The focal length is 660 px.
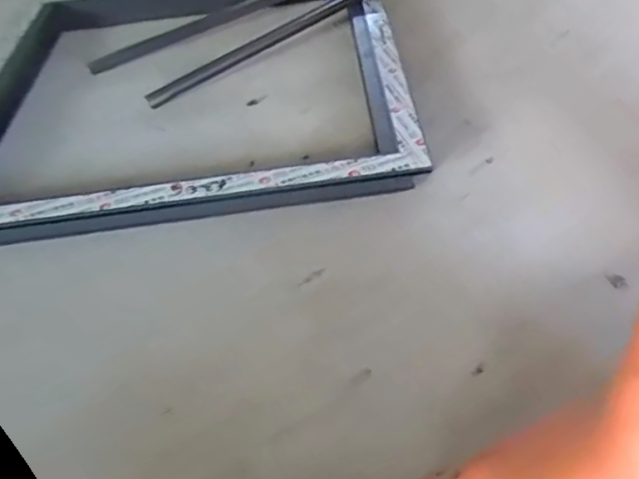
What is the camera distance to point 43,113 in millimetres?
1038

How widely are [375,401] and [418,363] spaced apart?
5.9cm

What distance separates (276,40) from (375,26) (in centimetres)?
18.7

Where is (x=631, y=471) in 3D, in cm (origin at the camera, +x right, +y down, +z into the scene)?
(12.3, 9.2, 25.3)

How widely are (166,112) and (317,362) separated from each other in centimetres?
59.4

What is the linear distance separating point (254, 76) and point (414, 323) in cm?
64.6

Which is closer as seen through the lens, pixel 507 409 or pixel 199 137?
pixel 507 409

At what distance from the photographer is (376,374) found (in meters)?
0.668

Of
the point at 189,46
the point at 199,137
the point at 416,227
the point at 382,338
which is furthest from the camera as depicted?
the point at 189,46

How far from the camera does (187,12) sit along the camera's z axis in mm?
1405

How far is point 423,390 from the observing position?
65.0cm

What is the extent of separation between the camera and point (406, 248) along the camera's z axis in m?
0.797

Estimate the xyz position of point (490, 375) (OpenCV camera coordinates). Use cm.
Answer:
(17.1, 13.6, 64.8)

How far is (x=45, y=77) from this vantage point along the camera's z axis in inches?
45.86

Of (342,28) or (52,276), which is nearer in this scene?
(52,276)

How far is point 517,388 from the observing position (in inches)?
25.17

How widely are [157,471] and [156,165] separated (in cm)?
55.9

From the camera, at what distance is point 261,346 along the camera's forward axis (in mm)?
711

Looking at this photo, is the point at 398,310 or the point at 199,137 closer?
the point at 398,310

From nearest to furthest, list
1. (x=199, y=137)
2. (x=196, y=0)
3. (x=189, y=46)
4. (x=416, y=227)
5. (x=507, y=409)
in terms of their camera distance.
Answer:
(x=507, y=409), (x=416, y=227), (x=199, y=137), (x=189, y=46), (x=196, y=0)

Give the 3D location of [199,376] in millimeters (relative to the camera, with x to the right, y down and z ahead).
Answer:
(-121, 139, 690)

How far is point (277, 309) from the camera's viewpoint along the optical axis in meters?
0.751

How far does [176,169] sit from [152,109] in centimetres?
11.7
